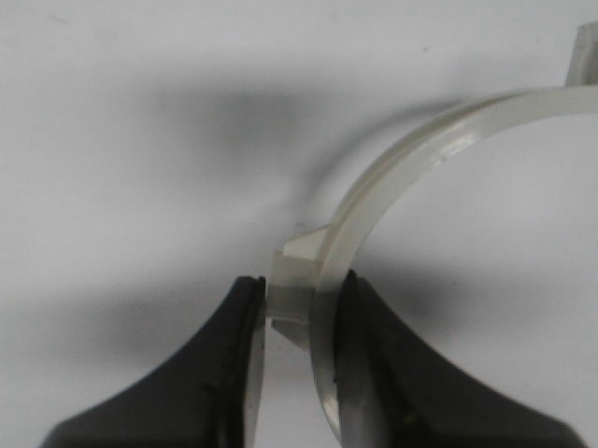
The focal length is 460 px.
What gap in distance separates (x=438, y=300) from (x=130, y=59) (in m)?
0.14

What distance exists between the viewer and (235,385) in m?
0.07

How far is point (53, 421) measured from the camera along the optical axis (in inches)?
6.23

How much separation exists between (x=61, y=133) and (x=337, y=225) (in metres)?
0.10

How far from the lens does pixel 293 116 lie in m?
0.16

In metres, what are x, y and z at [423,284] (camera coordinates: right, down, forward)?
(0.048, 0.031, 0.177)

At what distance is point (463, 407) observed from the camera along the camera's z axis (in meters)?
0.07

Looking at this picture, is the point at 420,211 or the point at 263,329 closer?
the point at 263,329

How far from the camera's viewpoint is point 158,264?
0.16 metres

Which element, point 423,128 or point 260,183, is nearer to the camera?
point 423,128

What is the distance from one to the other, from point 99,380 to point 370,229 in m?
0.11

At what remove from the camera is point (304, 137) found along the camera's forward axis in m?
0.16

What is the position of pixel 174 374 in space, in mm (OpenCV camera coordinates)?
(-21, 28, 75)

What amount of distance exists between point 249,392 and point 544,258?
5.76 inches

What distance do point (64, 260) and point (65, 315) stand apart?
1.9 cm

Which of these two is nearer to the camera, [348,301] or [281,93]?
[348,301]

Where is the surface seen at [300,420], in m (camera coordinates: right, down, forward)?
(0.000, 0.083, 0.175)

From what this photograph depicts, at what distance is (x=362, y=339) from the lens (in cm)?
9.2

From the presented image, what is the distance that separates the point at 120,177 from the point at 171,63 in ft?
0.14

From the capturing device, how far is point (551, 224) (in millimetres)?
185

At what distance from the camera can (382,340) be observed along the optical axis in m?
0.09

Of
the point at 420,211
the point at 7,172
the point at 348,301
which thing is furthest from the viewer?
the point at 420,211

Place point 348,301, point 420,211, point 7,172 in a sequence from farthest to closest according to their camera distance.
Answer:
point 420,211 → point 7,172 → point 348,301
